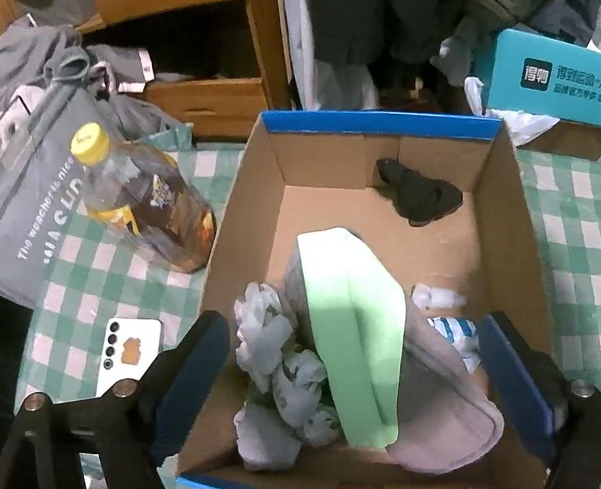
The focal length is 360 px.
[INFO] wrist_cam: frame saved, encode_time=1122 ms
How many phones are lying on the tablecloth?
There is one phone on the tablecloth.
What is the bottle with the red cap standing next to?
The cap of the bottle is yellow, not red, and the bottle is beside the open cardboard box.
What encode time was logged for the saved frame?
The logged encode time was 1122 ms.
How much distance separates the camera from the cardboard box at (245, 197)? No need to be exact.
About 12 in.
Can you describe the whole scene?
An open cardboard box sits on a checked tablecloth, holding crumpled plastic, a grey item with a light green piece on it, a small dark cloth item and a few other things. A bottle and a phone are to the left of the box, and wooden furniture and clothes are behind it. Two dark gripper fingers reach in from the bottom corners.
